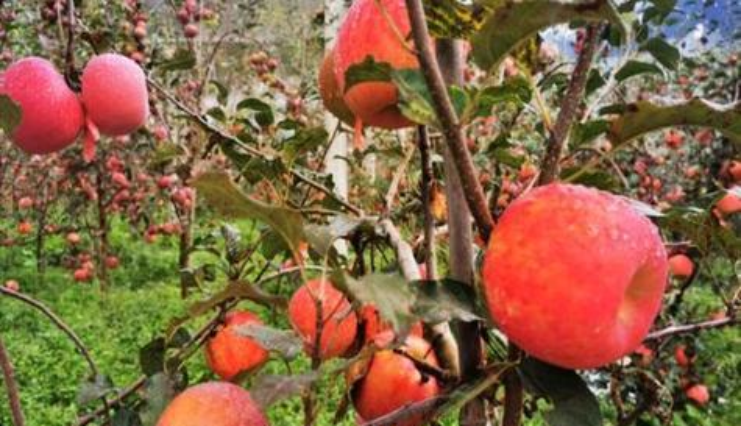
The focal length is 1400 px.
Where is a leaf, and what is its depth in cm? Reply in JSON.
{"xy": [250, 208], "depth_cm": 74.1}
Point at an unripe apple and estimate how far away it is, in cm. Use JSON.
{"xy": [574, 275], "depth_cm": 68.6}
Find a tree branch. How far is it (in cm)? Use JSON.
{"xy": [570, 105], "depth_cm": 72.8}
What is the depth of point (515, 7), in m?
0.692
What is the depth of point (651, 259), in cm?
71.6
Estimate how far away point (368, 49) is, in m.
0.788
